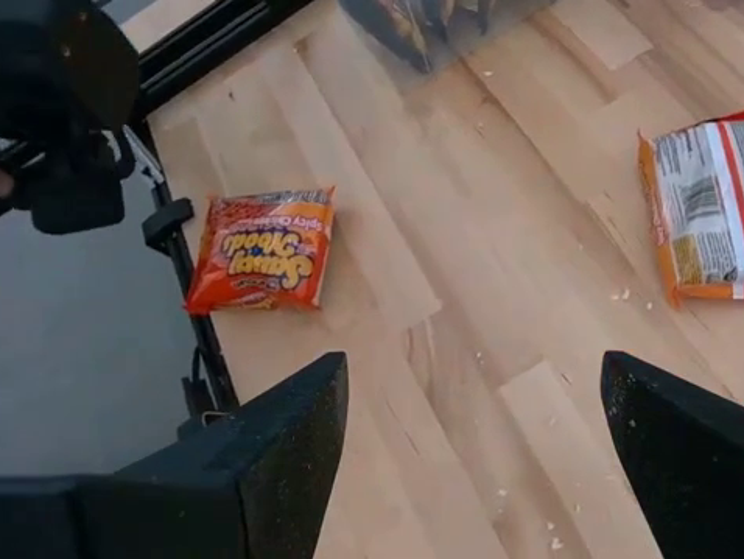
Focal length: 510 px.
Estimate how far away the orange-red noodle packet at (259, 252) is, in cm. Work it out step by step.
Actual size: about 10.3 cm
Edges: (256, 194), (263, 308)
Apparent size = sqrt((263 - 256)^2 + (308 - 194)^2) = 114 px
Depth = focal length * actual size / apparent size = 510 * 10.3 / 114 = 46.1 cm
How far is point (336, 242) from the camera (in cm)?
46.8
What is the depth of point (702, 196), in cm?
35.0
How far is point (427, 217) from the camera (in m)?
0.449
